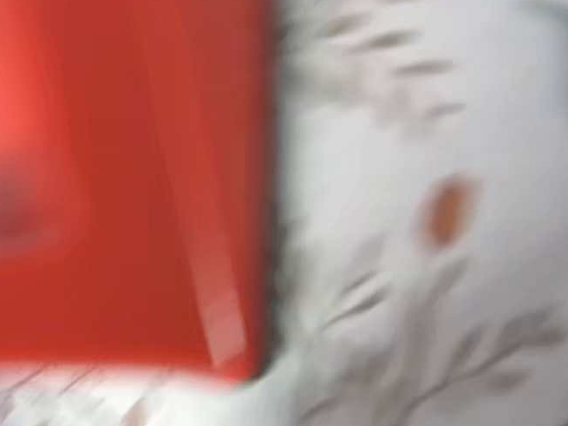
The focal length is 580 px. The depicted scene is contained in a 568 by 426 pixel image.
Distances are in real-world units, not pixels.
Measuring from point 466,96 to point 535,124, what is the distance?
0.010m

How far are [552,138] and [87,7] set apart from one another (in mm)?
63

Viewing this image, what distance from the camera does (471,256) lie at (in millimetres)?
91

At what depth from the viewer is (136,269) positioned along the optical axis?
0.086 meters

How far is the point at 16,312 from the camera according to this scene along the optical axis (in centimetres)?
7.1

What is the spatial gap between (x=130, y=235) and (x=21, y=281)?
1.8 cm

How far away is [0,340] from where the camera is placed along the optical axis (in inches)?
2.74

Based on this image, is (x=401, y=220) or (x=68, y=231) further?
(x=401, y=220)

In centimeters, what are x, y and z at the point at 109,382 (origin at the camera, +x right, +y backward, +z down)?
(-4.5, -14.2, 4.1)

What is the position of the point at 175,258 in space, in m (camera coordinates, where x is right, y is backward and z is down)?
(-0.018, -0.091, 0.007)

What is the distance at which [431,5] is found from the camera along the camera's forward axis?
99 mm

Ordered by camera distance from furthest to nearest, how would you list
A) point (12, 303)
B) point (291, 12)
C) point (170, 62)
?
point (291, 12) → point (170, 62) → point (12, 303)

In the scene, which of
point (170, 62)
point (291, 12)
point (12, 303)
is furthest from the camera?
point (291, 12)

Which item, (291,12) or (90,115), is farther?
(291,12)

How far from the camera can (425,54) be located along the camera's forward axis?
0.099 meters

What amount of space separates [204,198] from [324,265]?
0.024m

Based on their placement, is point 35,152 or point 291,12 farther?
point 291,12

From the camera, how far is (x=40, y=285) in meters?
0.074

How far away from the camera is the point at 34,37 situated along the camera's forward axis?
3.01 inches

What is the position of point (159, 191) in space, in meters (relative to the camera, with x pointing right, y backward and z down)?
(-0.020, -0.089, -0.003)

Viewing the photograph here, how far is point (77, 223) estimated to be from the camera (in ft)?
0.258
